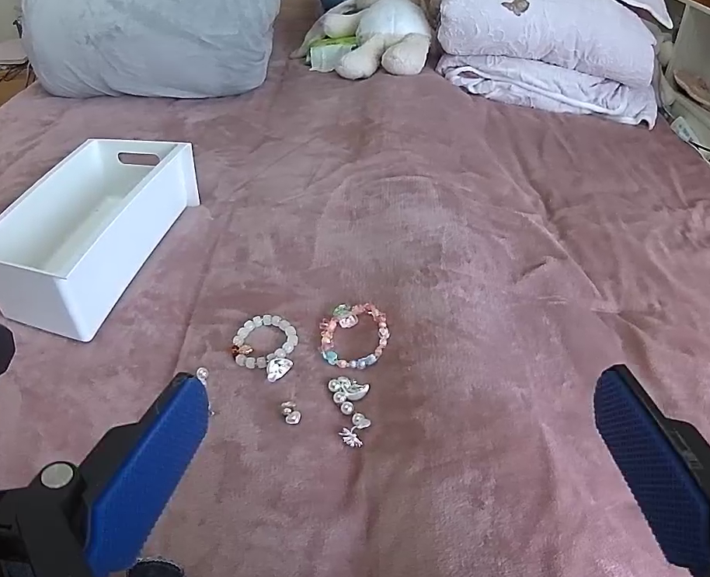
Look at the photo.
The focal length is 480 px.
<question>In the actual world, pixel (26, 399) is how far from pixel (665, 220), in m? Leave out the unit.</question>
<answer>0.960</answer>
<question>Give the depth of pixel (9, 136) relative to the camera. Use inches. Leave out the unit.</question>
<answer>29.3</answer>
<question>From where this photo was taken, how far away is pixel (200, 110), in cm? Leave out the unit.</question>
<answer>89.3</answer>
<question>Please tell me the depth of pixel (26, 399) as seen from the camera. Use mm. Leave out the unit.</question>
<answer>395</answer>
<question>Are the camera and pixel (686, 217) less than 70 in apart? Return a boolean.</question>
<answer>True</answer>
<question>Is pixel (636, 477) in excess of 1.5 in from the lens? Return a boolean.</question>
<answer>True</answer>
